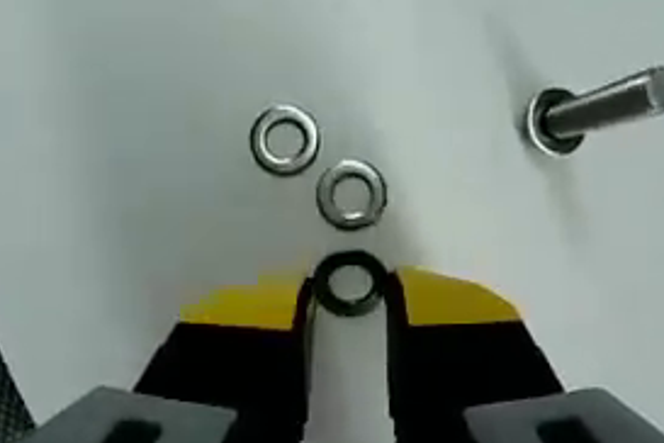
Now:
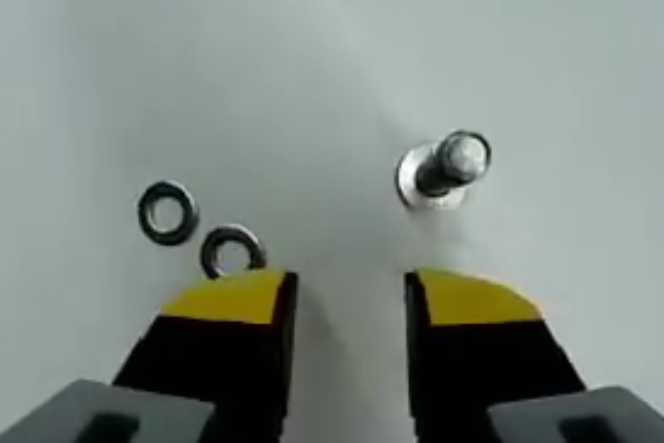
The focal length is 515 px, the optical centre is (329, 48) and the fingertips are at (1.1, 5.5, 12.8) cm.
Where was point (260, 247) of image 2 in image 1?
[381, 189]
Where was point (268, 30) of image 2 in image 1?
out of view
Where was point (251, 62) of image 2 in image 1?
out of view
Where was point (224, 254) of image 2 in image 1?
[343, 192]
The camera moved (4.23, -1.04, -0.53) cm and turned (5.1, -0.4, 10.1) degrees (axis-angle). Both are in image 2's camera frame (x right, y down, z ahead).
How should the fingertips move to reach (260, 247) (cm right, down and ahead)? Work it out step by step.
Same point in image 1: (381, 189)
Lens distortion: small
With the camera's turn undone = (381, 189) rotated by (-5.1, 0.4, -10.1) degrees = (415, 227)
Disparity in x = 415 − 260 = 155 px
Pixels from centre = 415 − 329 = 86 px
Depth = (focal length × move right − pixels from centre × move ahead) / disparity = (515 × 4.23 − 86 × (-0.53)) / 155 = (2178.45 − (-45.58)) / 155 = 2224.03 / 155 = 14.3 cm
Right of the camera ≈ -2.1 cm
Down from the camera ≈ 5.9 cm
From the fingertips = (right, down, depth) − fingertips = (-2.1, 5.9, 14.3) − (1.1, 5.5, 12.8) = (-3.2, 0.4, 1.5) cm
Is that point where the fingertips would close? no
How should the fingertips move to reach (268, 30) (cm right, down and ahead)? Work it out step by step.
Same point in image 1: out of view, so can't triangulate
Estimated depth ≈ 16.2 cm
Right of the camera = (x − centre x) × depth / focal length = (268 − 329) × 16.2 / 515 = -1.9 cm
Down from the camera = (y − centre y) × depth / focal length = (30 − 48) × 16.2 / 515 = -0.6 cm
From the fingertips = (right, down, depth) − fingertips = (-1.9, -0.6, 16.2) − (1.1, 5.5, 12.8) = (-3.0, -6.1, 3.4) cm
Is that point where the fingertips would close? no
